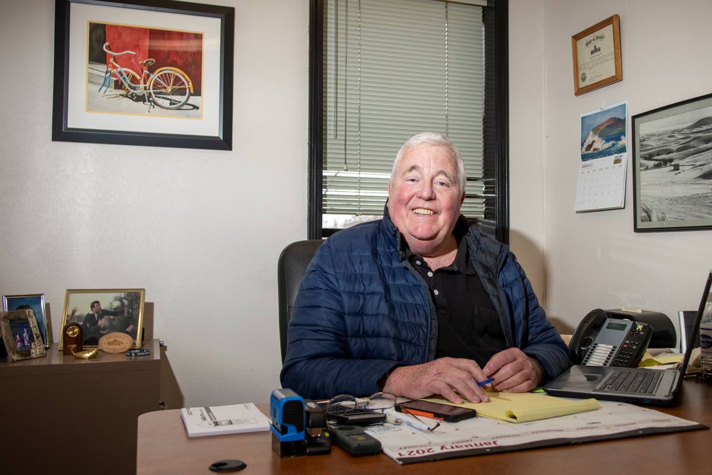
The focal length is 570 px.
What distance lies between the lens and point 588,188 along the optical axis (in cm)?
252

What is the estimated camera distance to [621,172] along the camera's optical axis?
2.32 metres

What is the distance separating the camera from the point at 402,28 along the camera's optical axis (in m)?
2.70

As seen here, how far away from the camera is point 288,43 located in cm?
247

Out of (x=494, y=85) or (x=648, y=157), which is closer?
(x=648, y=157)

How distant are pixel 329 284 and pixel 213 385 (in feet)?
3.65

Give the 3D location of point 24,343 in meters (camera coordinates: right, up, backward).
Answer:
(-1.11, -0.36, -1.90)

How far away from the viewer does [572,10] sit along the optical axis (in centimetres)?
266

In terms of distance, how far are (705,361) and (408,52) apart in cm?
187

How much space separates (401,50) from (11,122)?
5.52ft

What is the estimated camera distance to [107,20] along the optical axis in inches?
88.4

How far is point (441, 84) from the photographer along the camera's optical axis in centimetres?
277

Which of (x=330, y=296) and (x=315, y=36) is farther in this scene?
(x=315, y=36)

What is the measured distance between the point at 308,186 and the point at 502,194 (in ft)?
3.19

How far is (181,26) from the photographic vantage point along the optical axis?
234cm

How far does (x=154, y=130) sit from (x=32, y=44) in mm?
537

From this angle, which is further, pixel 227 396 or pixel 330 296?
pixel 227 396

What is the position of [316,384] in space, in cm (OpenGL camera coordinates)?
(-9, -32, -125)

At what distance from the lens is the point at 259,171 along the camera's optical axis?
2.42 metres

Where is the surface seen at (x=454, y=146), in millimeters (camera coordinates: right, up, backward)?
(301, 279, -1727)

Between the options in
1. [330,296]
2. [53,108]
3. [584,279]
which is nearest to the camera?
[330,296]

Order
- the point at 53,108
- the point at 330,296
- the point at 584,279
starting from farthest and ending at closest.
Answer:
the point at 584,279 → the point at 53,108 → the point at 330,296

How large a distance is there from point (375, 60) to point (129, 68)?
3.55 feet
